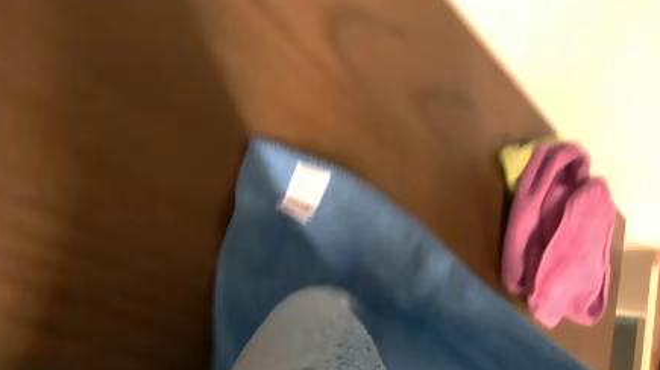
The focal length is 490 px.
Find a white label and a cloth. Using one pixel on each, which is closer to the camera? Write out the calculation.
White label: at (308, 179), depth ≈ 30.7 cm
Cloth: at (556, 270), depth ≈ 52.6 cm
Compare the depths: 30.7 < 52.6
Closer to the camera: white label
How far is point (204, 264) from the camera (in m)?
0.27
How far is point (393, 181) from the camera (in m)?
0.39
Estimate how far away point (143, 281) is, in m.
0.24
